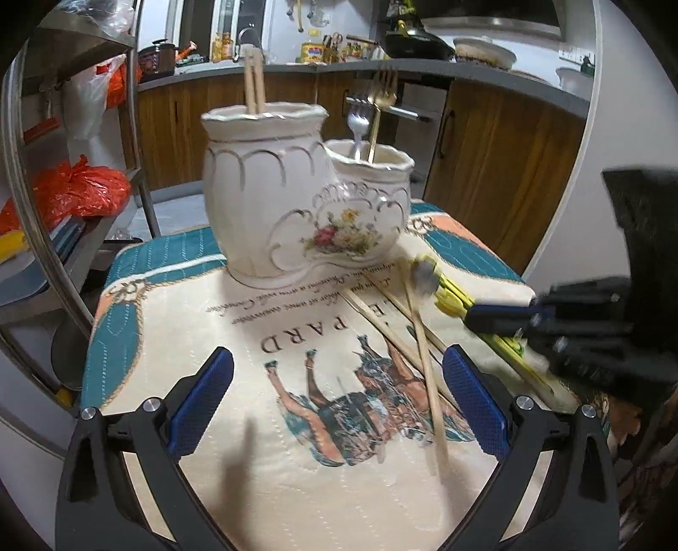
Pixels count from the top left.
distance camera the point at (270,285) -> 20.1 cm
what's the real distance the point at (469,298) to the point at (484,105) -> 53.5 cm
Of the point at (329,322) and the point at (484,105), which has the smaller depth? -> the point at (329,322)
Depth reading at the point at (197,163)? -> 128.2 cm
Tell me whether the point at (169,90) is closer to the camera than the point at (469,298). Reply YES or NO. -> NO
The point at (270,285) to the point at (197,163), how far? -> 149.1 cm
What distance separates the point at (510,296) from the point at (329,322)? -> 18.7 cm
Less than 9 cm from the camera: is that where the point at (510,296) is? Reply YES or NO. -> NO
